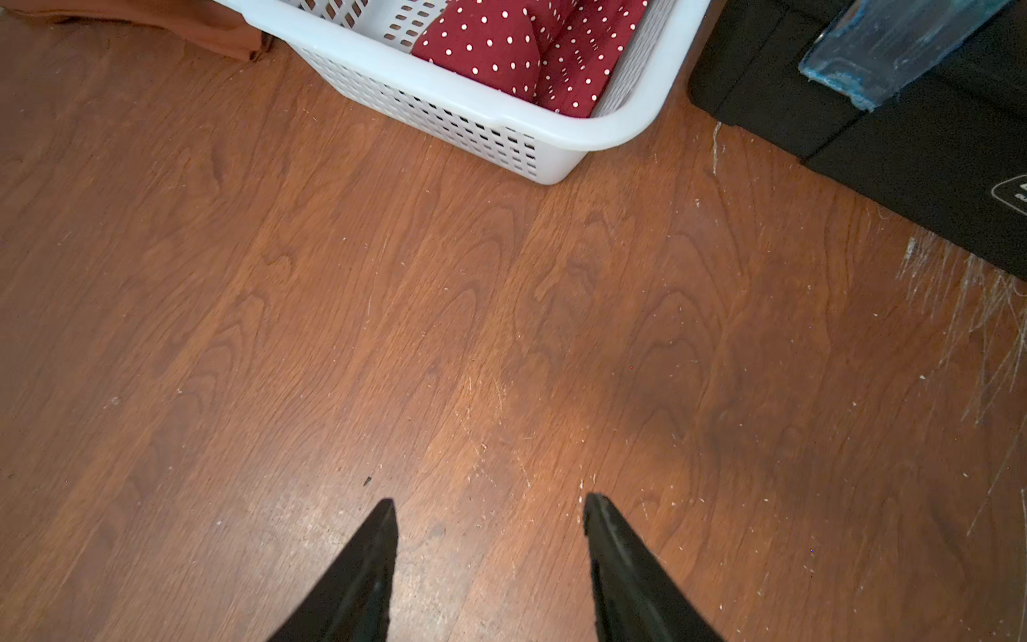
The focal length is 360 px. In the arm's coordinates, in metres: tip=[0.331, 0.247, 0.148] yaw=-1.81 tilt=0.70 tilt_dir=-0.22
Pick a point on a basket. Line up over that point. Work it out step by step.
Basket: at (556, 131)
Spot straight below the gripper: (509, 458)
Gap right in the picture ~ 0.020 m
Gap up in the picture ~ 0.140 m
Picture right, in the arm's axes = (cos(yaw), sin(yaw)) = (cos(-1.81), sin(-1.81)) = (-0.237, -0.972)
Picture up, in the arm's axes = (-sin(yaw), cos(yaw)) = (0.972, -0.237)
Move = gap right * picture right + gap up * picture up = 0.020 * (-0.237, -0.972) + 0.140 * (0.972, -0.237) = (0.131, -0.053) m
Target = tip + move = (0.331, 0.247) + (0.131, -0.053) = (0.462, 0.194) m
Distance to move = sqrt(0.131**2 + (-0.053)**2) = 0.141 m
Lined up already (within 0.02 m)? 0.141 >= 0.02, so no
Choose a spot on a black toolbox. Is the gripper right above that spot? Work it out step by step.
Black toolbox: at (917, 145)
Spot straight below the gripper: (509, 458)
Gap right in the picture ~ 0.230 m
Gap up in the picture ~ 0.164 m
Picture right, in the arm's axes = (cos(yaw), sin(yaw)) = (cos(-1.81), sin(-1.81)) = (-0.237, -0.972)
Picture up, in the arm's axes = (-sin(yaw), cos(yaw)) = (0.972, -0.237)
Move = gap right * picture right + gap up * picture up = 0.230 * (-0.237, -0.972) + 0.164 * (0.972, -0.237) = (0.105, -0.262) m
Target = tip + move = (0.331, 0.247) + (0.105, -0.262) = (0.436, -0.015) m
Distance to move = sqrt(0.105**2 + (-0.262)**2) = 0.282 m
Lined up (within 0.02 m)? 0.282 >= 0.02, so no
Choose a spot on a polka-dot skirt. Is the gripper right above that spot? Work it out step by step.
Polka-dot skirt: at (499, 49)
Spot straight below the gripper: (509, 458)
Gap right in the picture ~ -0.007 m
Gap up in the picture ~ 0.231 m
Picture right, in the arm's axes = (cos(yaw), sin(yaw)) = (cos(-1.81), sin(-1.81)) = (-0.237, -0.972)
Picture up, in the arm's axes = (-sin(yaw), cos(yaw)) = (0.972, -0.237)
Move = gap right * picture right + gap up * picture up = -0.007 * (-0.237, -0.972) + 0.231 * (0.972, -0.237) = (0.226, -0.048) m
Target = tip + move = (0.331, 0.247) + (0.226, -0.048) = (0.557, 0.199) m
Distance to move = sqrt(0.226**2 + (-0.048)**2) = 0.231 m
Lined up (within 0.02 m)? 0.231 >= 0.02, so no
